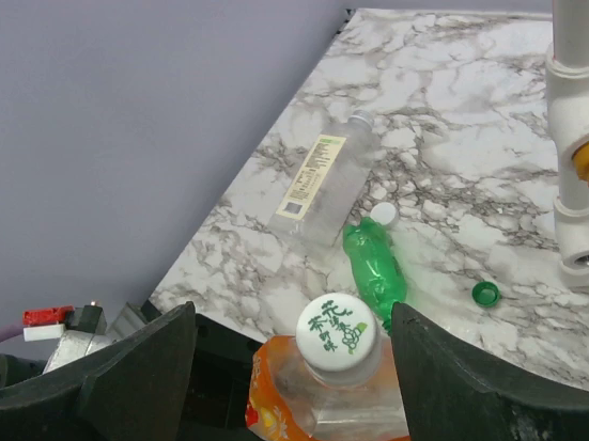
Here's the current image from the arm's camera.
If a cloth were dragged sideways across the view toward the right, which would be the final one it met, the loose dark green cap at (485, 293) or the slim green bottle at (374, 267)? The loose dark green cap.
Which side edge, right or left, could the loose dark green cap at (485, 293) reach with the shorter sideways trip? Right.
